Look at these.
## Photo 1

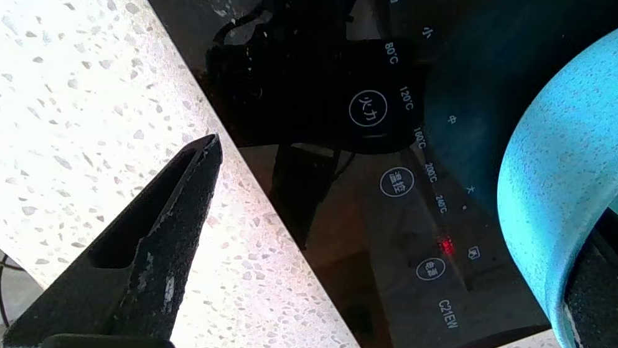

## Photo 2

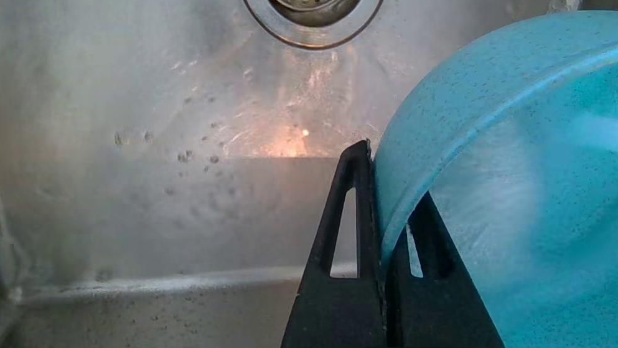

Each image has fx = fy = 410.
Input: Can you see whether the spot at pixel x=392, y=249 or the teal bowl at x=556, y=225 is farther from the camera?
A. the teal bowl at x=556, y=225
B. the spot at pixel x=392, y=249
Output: A
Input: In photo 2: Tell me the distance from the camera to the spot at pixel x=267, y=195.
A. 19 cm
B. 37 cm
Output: B
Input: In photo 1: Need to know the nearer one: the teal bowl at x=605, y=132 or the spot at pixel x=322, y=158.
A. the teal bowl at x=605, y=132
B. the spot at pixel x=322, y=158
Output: A
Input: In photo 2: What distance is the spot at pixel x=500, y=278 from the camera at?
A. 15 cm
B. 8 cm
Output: A
